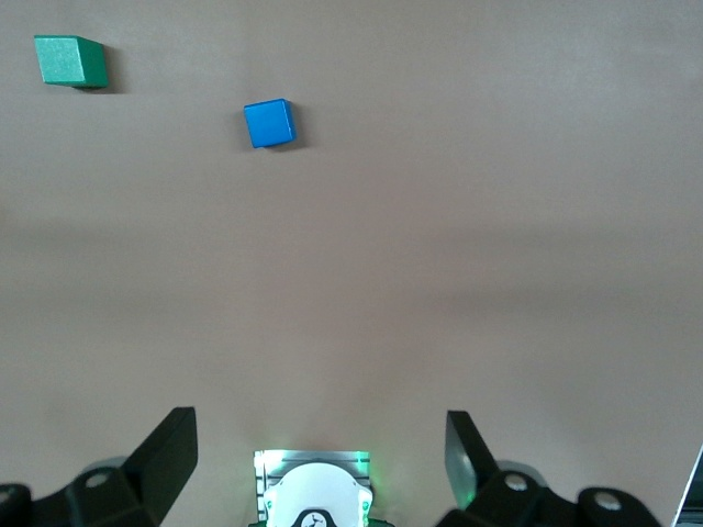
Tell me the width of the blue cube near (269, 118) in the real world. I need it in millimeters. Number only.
54
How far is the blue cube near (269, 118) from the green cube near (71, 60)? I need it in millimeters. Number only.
230
